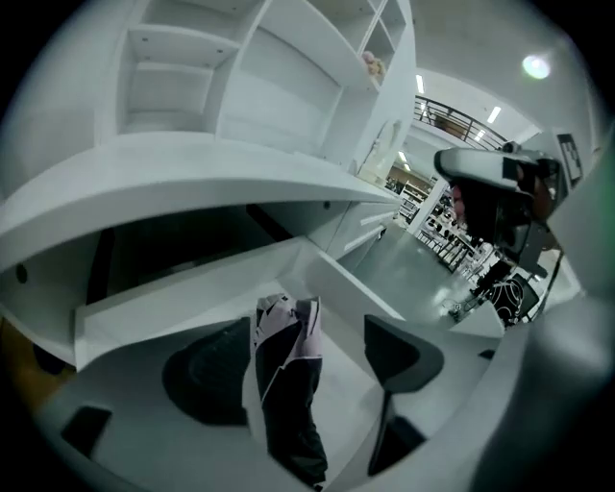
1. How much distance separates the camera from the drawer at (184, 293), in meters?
About 0.142 m from the camera.
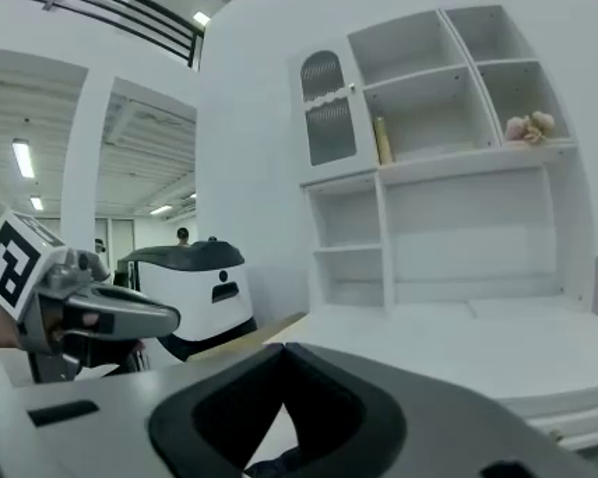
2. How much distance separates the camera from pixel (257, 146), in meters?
About 1.258 m from the camera.
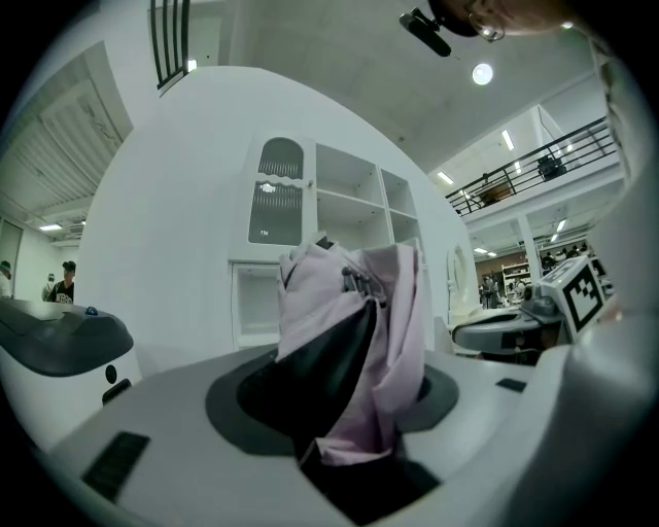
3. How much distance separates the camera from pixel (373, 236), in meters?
About 0.833 m from the camera.
